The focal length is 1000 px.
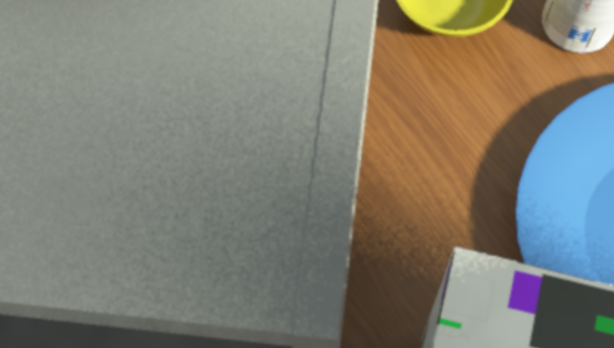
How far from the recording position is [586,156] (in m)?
0.679

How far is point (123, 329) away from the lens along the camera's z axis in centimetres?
62.2

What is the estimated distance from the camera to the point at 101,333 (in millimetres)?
621

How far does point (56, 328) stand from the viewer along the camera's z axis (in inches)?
24.51

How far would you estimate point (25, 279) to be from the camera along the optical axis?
323 millimetres

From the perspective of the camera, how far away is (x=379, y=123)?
70.2 cm

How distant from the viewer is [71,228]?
0.330m
